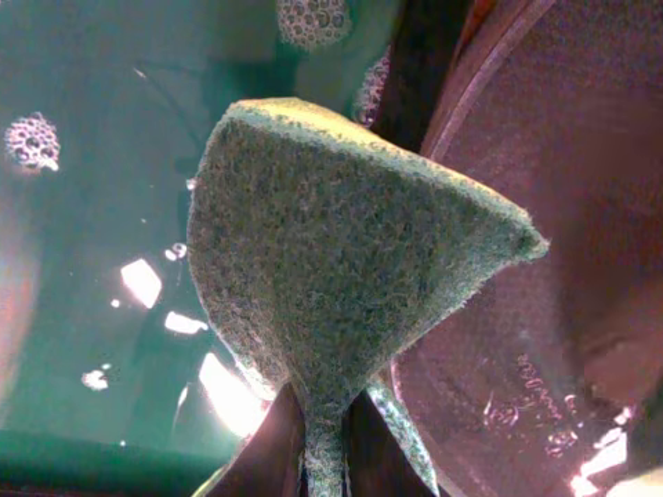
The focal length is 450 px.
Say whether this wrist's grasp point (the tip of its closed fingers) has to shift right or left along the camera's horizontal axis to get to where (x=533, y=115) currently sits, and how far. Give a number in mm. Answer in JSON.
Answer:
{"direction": "right", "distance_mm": 77}

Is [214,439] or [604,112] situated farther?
[214,439]

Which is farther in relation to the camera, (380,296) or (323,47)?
(323,47)

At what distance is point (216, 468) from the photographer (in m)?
0.198

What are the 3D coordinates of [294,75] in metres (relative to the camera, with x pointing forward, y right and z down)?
(0.150, -0.012, -0.058)

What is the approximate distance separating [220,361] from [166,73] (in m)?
0.109

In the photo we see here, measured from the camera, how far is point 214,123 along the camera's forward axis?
0.151 m

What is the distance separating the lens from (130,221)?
0.156 meters

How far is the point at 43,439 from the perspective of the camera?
0.178 m

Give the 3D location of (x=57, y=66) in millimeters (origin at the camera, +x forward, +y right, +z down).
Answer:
(137, -85, -57)

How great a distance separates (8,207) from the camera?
147 millimetres

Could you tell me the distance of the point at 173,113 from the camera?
0.484 feet

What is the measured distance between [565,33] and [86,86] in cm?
16.3

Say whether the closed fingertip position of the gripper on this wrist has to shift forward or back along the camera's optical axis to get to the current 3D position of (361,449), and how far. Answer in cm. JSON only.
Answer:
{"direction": "back", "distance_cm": 2.9}

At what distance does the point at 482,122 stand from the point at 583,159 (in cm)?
4.7

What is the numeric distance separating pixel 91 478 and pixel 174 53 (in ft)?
0.576

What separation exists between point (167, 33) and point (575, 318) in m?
0.199

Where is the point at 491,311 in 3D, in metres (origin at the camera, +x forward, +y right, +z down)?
(0.192, 0.068, 0.027)

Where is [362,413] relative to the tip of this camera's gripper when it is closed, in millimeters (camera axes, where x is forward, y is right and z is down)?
(-18, 8, -6)

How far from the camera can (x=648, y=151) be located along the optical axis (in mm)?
179

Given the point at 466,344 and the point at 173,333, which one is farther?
the point at 466,344

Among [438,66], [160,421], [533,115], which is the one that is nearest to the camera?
[438,66]

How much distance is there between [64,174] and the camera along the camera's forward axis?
147mm

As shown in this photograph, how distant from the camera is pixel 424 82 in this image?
135 millimetres

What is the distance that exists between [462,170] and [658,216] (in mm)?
95

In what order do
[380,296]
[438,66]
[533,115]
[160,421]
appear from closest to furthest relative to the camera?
[380,296] < [438,66] < [533,115] < [160,421]

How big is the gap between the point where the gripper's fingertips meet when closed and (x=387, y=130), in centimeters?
9.5
